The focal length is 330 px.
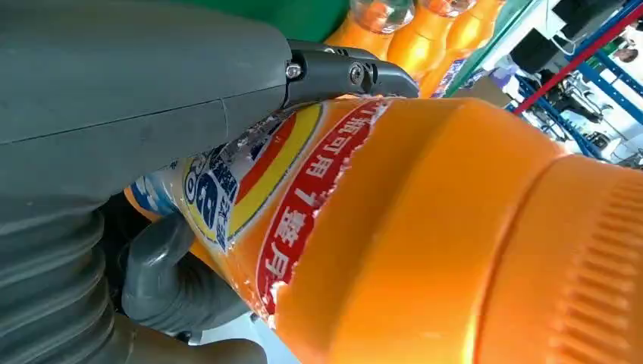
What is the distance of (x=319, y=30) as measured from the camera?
0.997 feet
